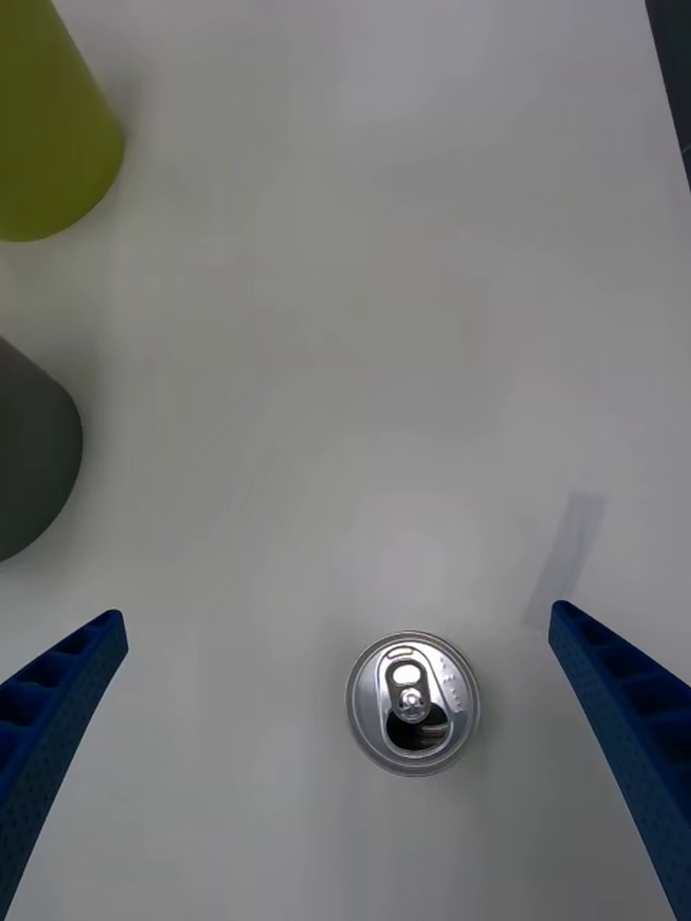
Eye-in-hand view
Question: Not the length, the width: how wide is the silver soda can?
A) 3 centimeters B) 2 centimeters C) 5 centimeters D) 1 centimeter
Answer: C

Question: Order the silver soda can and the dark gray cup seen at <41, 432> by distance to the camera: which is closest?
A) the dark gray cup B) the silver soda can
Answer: B

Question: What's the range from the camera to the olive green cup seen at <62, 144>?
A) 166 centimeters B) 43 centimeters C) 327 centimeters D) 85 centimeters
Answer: B

